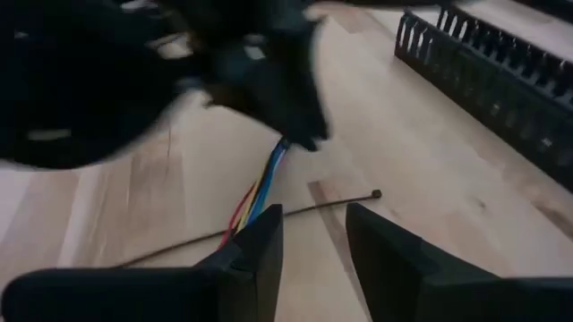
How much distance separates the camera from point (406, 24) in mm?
288

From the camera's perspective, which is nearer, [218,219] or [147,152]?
[218,219]

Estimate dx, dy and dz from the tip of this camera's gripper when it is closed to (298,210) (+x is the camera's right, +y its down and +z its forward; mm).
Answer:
(-5, 15, 92)

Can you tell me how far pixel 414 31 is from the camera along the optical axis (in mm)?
282

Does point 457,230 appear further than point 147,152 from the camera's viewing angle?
No

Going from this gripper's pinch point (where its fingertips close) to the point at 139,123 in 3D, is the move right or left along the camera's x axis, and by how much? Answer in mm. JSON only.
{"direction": "left", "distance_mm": 73}

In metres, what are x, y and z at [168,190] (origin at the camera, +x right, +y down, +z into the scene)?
(-0.094, 0.021, 0.224)

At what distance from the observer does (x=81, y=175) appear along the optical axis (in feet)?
0.800

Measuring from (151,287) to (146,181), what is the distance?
22.2cm

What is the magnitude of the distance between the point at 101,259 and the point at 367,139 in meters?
0.212

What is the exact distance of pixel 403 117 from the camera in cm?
25.3

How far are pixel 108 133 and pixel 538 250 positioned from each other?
23.1cm

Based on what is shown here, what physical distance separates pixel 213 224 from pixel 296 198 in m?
0.061

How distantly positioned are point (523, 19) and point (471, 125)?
22.2 cm

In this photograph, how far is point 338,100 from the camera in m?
0.278

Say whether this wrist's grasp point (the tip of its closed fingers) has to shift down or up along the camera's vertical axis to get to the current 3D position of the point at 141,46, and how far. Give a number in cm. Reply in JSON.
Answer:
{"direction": "up", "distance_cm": 6.2}

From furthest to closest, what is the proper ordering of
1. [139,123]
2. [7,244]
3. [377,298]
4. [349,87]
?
[349,87], [7,244], [139,123], [377,298]

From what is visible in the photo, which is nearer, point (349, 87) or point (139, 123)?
point (139, 123)

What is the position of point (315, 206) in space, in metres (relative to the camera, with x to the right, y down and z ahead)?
(0.017, 0.030, 0.202)

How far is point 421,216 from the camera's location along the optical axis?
189mm

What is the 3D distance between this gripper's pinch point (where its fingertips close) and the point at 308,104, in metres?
0.097

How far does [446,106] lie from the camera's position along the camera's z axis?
0.846 feet

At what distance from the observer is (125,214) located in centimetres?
21.3

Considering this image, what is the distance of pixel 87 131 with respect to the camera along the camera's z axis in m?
0.108

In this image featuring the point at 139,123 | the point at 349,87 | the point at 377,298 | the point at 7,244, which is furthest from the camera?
the point at 349,87

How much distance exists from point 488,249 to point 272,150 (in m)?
0.162

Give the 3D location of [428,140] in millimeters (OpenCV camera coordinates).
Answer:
(111, -18, 233)
